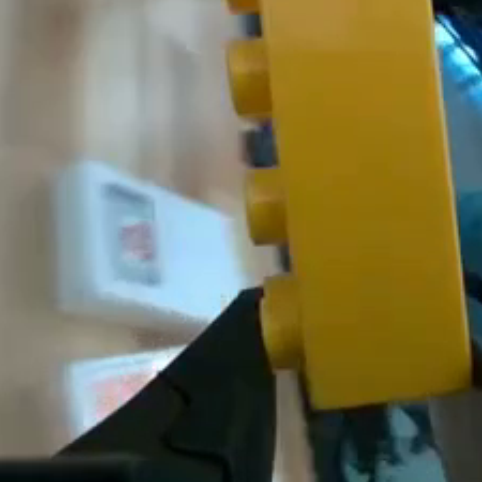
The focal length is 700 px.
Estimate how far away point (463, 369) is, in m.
0.079
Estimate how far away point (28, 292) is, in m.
0.251
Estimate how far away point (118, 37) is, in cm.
37.3
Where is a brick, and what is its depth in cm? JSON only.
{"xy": [365, 354], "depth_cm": 7.8}
